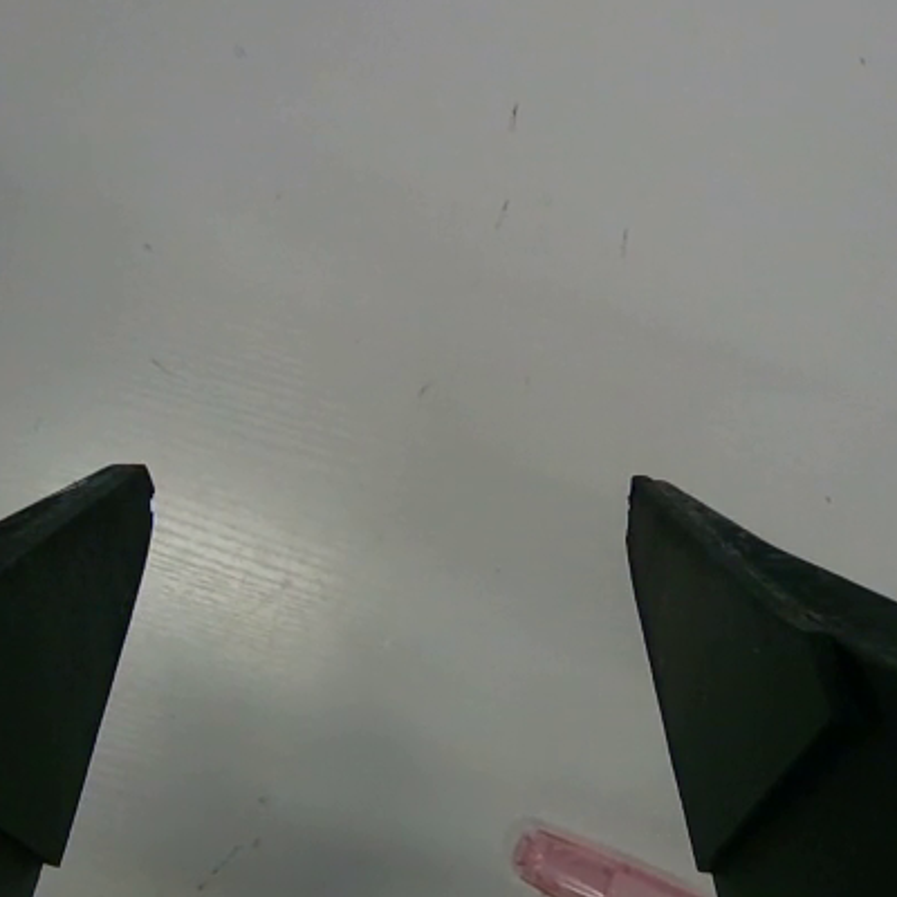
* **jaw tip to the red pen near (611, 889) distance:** 283 mm.
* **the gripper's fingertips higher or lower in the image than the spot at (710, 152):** Lower.
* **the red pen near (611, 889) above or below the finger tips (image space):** Below.
